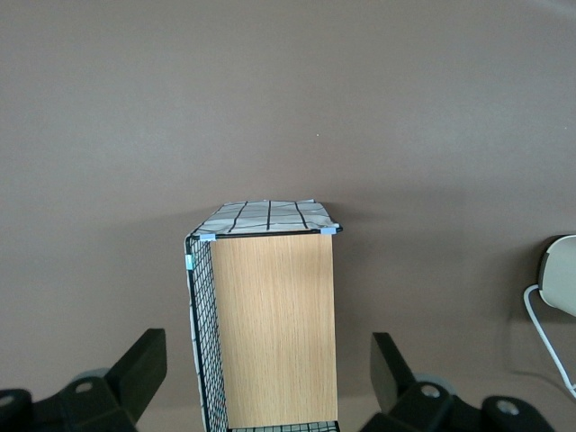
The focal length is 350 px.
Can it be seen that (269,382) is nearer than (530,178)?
Yes

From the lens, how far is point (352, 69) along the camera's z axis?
0.542 metres

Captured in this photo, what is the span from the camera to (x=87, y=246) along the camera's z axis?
56.9 centimetres

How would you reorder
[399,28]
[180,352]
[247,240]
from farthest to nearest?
[180,352]
[399,28]
[247,240]

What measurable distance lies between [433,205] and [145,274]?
492mm

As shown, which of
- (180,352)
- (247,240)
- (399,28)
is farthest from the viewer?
(180,352)

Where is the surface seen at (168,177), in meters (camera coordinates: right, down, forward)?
(-0.195, -0.069, 0.558)

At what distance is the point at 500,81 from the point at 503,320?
404 millimetres

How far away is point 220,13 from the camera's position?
1.723ft

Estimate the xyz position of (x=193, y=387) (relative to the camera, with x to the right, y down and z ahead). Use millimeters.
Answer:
(-172, 293, 611)

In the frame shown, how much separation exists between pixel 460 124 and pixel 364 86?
0.552 feet

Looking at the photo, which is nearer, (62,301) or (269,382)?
(269,382)

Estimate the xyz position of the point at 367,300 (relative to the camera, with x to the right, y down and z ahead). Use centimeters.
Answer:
(13.3, 13.7, 60.0)

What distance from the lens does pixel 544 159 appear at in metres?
0.575

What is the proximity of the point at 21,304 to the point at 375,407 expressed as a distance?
64.0cm

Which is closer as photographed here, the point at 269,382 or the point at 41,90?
the point at 269,382

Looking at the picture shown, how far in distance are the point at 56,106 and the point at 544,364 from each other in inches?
36.75

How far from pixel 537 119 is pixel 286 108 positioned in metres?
0.409

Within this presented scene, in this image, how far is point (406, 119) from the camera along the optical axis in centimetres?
55.6

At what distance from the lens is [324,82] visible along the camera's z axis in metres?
0.544

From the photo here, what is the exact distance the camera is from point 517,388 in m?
0.632

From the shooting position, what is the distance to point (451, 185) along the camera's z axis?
0.574 m

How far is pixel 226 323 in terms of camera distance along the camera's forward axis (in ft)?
1.333
